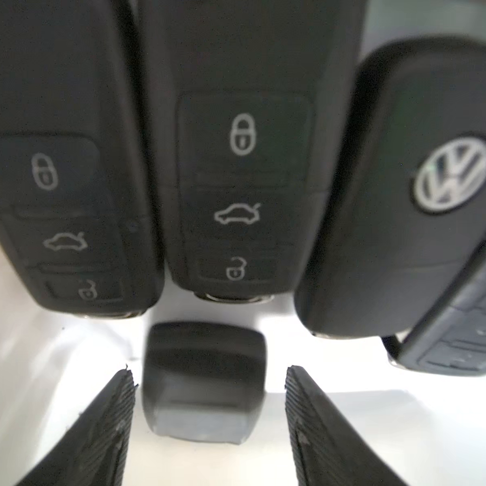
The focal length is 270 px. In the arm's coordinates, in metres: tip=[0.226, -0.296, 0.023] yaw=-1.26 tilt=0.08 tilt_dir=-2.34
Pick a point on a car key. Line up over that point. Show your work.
Car key: pixel (457, 102)
Going straight down, the gripper lands at: (209, 386)
Offset right in the image ≈ 0.036 m
Offset up in the image ≈ 0.087 m
Image right, in the arm's axes = (cos(yaw), sin(yaw)) = (cos(-1.26), sin(-1.26)) = (0.306, -0.952)
Image up, in the arm's axes = (-sin(yaw), cos(yaw)) = (0.952, 0.306)
Move = offset right * image right + offset up * image up = 0.036 * (0.306, -0.952) + 0.087 * (0.952, 0.306) = (0.094, -0.008) m
New position = tip + move = (0.226, -0.296) + (0.094, -0.008) = (0.320, -0.304) m
Length of the move = sqrt(0.094^2 + (-0.008)^2) = 0.094 m
Lined up already (within 0.02 m)? 0.094 >= 0.02, so no
